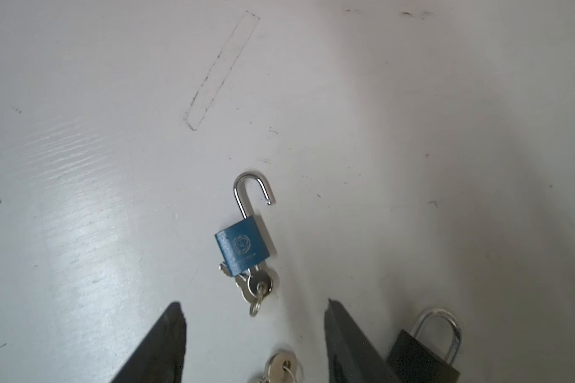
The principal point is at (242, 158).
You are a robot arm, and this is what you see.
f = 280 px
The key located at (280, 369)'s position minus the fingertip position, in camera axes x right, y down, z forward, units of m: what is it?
(0.014, 0.058, 0.059)

